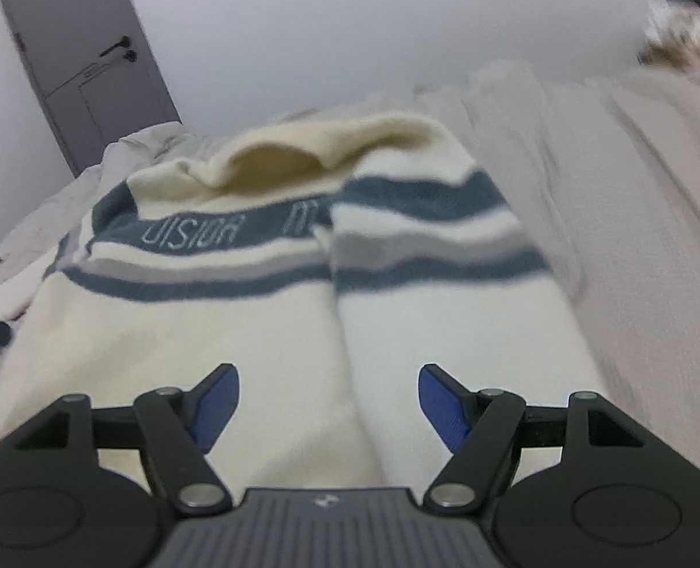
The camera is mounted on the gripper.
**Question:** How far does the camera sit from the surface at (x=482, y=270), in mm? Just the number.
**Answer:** 299

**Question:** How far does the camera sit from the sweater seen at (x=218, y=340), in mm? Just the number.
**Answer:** 311

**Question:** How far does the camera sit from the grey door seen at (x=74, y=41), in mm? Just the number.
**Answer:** 1366

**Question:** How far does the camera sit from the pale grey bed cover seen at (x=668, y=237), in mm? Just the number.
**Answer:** 279

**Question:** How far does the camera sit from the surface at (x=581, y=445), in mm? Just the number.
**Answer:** 69

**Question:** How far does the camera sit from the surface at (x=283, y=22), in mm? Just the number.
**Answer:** 1119

